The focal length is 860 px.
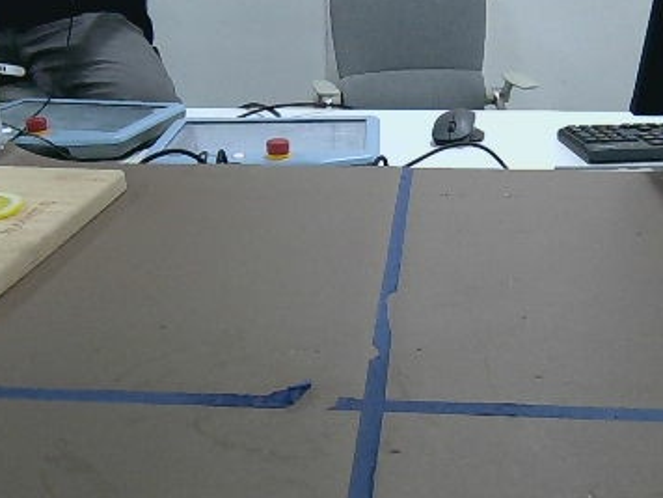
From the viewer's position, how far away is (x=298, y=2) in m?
2.602

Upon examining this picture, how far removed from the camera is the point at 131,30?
1.750 metres

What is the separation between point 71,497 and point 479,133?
3.350ft

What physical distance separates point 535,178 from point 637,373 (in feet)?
1.152

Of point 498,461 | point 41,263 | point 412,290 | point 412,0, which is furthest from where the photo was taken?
point 412,0

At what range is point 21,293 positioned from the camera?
0.521 meters

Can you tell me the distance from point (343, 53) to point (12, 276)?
1952mm

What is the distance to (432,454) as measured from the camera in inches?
14.32

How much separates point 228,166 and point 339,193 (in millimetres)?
125

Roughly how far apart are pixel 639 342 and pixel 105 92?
4.312 ft

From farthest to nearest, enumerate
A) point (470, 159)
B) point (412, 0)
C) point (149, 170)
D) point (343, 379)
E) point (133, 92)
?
1. point (412, 0)
2. point (133, 92)
3. point (470, 159)
4. point (149, 170)
5. point (343, 379)

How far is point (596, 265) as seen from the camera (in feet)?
1.850

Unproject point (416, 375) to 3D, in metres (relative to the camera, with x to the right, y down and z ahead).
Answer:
(0.042, 0.064, 0.428)

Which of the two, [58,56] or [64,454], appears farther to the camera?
[58,56]

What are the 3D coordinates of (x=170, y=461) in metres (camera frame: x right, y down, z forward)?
(-0.067, 0.089, 0.361)

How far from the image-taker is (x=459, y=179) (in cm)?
74.5

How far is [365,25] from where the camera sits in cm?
237.7

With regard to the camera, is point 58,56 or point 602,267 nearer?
point 602,267

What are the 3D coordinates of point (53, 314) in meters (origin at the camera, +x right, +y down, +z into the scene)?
(-0.157, 0.037, 0.493)

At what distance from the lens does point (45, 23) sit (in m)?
1.739

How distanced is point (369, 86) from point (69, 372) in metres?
2.042

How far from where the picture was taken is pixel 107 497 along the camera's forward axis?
0.338 meters
